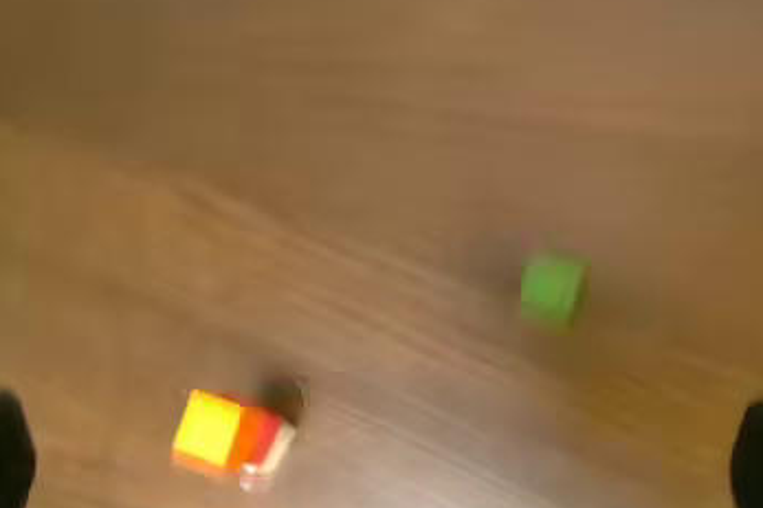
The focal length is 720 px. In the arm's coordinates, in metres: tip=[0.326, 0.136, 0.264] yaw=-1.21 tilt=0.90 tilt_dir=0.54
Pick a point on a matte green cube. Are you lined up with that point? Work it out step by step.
Matte green cube: pixel (553, 278)
Where the gripper would land, going straight down: (497, 487)
Offset right in the picture ≈ 0.032 m
Offset up in the picture ≈ 0.099 m
Picture right, in the arm's axes = (cos(yaw), sin(yaw)) = (cos(-1.21), sin(-1.21)) = (0.353, -0.936)
Picture up, in the arm's axes = (-sin(yaw), cos(yaw)) = (0.936, 0.353)
Move = offset right × picture right + offset up × picture up = 0.032 × (0.353, -0.936) + 0.099 × (0.936, 0.353) = (0.104, 0.005) m
Goal = tip + move = (0.326, 0.136) + (0.104, 0.005) = (0.430, 0.141) m
Distance to move = √(0.104² + 0.005²) = 0.104 m
Lined up (within 0.02 m)? 0.104 ≥ 0.02, so no
